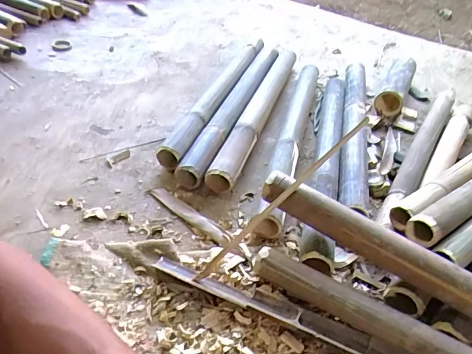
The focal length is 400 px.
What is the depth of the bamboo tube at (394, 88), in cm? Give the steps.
Edge pixels: (405, 58), (383, 118)
Actual size ~ 17.8 cm
Size in the image = sqrt((405 - 383)**2 + (118 - 58)**2) = 64 px
Distance = focal length * actual size / size in the image = 400 * 17.8 / 64 = 111.2 cm
